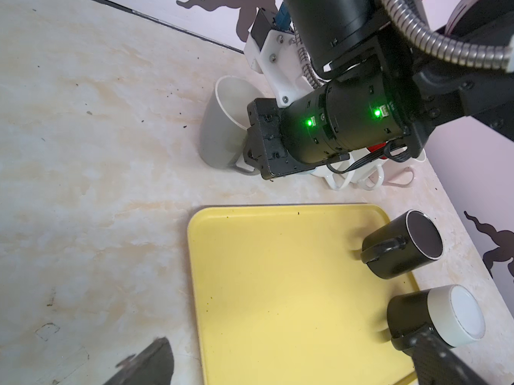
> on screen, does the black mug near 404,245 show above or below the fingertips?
Above.
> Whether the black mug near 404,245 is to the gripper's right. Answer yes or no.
Yes.
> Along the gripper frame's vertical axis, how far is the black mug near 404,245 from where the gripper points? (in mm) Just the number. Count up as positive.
-124
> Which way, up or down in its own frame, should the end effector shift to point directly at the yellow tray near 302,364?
down
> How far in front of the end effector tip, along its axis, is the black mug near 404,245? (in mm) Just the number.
249
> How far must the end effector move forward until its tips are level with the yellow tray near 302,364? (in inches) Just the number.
5.2
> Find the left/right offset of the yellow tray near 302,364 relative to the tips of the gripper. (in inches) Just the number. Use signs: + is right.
0.5
